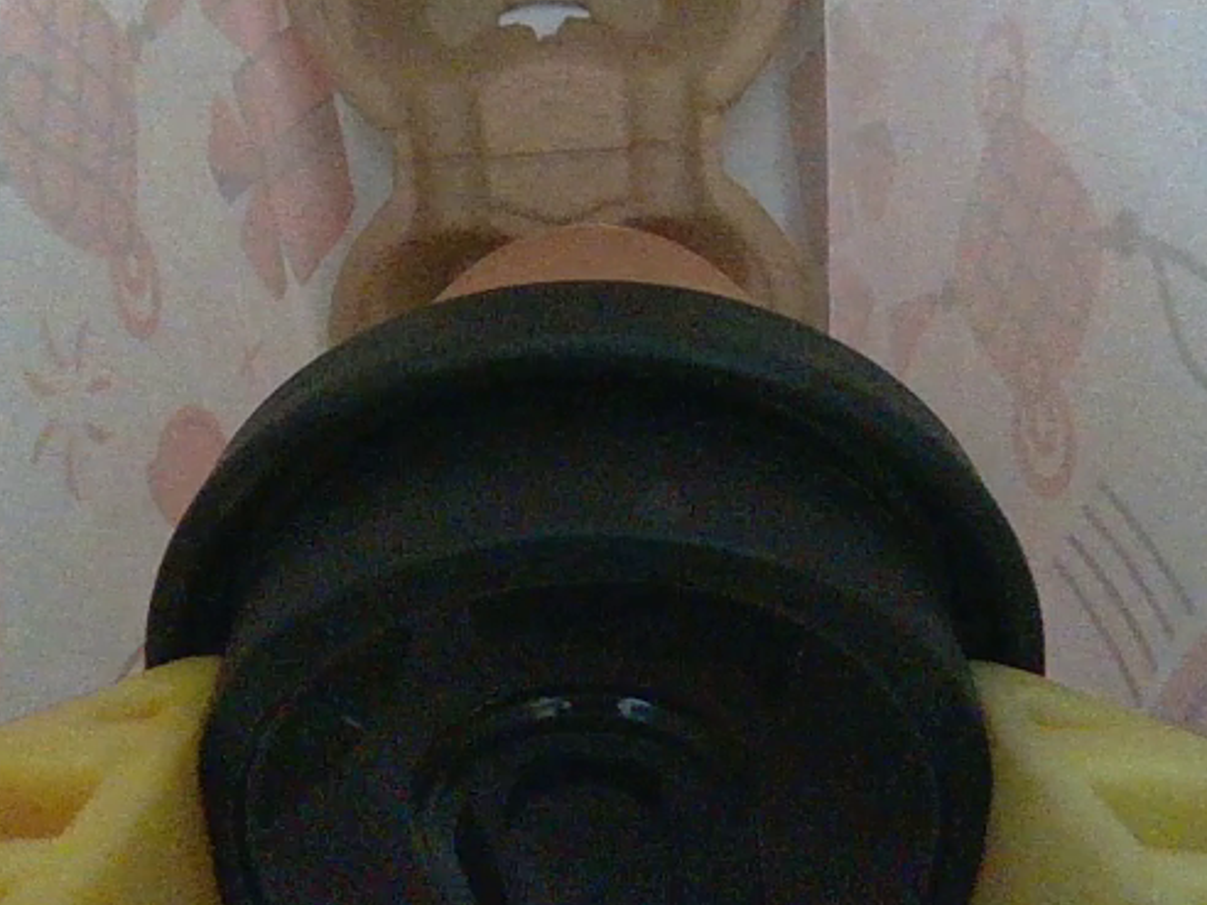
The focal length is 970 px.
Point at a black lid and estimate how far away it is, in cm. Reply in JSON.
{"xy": [597, 592], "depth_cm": 7.0}
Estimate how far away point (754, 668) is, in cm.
7.2
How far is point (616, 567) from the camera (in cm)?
6.6
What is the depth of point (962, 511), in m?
0.083
